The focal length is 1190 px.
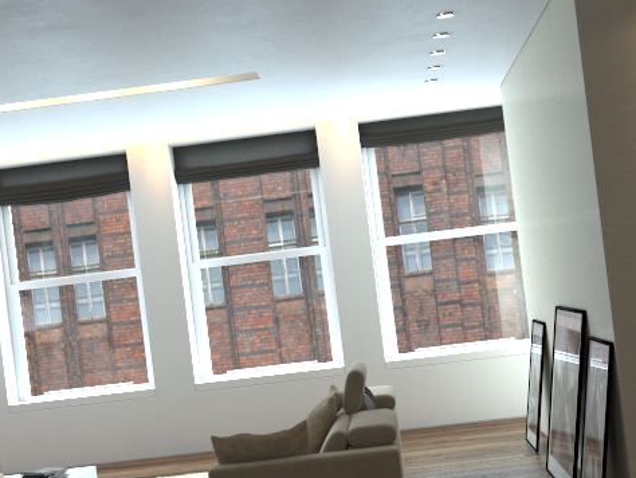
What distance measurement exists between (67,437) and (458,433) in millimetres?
3782

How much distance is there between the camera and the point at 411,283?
11.7 m

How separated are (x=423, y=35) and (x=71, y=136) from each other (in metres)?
3.79

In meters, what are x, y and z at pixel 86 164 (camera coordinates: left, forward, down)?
(2.29, 11.84, -0.73)

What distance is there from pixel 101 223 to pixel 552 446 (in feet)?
18.4

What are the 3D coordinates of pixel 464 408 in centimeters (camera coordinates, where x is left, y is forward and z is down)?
(-140, 1126, 162)

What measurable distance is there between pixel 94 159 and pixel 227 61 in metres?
4.35

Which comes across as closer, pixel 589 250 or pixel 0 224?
pixel 589 250

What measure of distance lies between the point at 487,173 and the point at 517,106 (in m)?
2.40

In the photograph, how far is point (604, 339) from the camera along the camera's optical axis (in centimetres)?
658

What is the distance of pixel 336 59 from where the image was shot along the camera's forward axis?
822 centimetres

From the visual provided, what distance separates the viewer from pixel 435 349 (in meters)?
11.6

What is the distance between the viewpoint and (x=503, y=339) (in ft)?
37.9

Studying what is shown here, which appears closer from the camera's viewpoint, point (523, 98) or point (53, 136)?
point (523, 98)

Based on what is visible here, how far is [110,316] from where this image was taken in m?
11.8

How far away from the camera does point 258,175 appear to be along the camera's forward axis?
1175 centimetres

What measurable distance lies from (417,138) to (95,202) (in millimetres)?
3258

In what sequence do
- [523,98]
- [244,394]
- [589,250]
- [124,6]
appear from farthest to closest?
1. [244,394]
2. [523,98]
3. [589,250]
4. [124,6]

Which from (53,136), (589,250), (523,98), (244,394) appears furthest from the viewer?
(244,394)

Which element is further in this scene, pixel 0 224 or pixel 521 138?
pixel 0 224

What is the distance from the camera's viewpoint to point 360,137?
11615 mm

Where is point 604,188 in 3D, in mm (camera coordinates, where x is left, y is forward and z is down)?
(-1516, 6299, -265)

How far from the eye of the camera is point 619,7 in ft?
20.8
